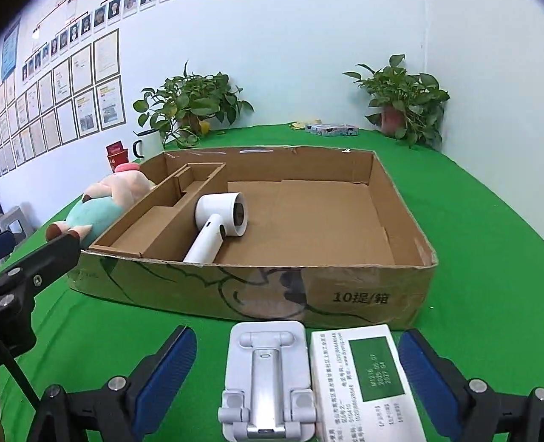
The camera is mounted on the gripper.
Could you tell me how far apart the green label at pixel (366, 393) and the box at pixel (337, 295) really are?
about 8.0 cm
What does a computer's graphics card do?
It processes and renders the images shown on the screen.
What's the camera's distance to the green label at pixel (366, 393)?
about 12.2 cm
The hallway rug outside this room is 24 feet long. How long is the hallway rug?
24 feet
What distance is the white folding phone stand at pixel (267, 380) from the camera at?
about 15.2 cm
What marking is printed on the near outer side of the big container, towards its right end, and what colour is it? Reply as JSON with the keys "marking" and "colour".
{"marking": "the number 10 followed by Chinese characters", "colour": "black"}
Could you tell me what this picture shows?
An open cardboard box with a white object inside sits on a green-covered table, with a plush toy, potted plants and other items around it and robot gripper parts in the foreground.
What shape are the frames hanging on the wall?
Rectangular
